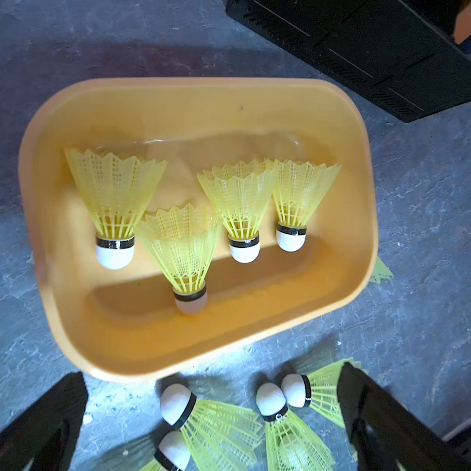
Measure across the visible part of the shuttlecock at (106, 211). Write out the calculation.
Real span ≈ 7.2 cm
Edge pixels: (99, 261), (115, 155)
Span in the image = √((115 - 99)² + (261 - 155)²) = 107 px
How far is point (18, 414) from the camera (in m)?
0.191
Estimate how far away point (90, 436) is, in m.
0.209
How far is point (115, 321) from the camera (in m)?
0.204
